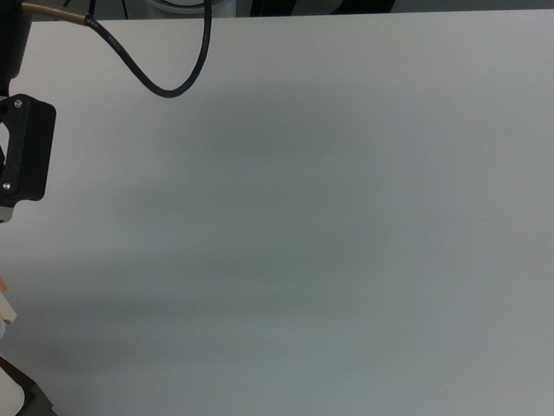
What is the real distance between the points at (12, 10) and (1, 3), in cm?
0.8
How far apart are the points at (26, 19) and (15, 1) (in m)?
0.017
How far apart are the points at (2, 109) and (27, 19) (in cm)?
5.9
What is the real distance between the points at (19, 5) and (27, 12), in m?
0.006
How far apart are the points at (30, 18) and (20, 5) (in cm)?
1.0
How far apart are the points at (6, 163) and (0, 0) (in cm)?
9.3
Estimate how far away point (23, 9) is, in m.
0.419
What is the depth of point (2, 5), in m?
0.401
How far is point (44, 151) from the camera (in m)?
0.421
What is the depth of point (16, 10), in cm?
41.8
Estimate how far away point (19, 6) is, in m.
0.418
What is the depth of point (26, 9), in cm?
42.0
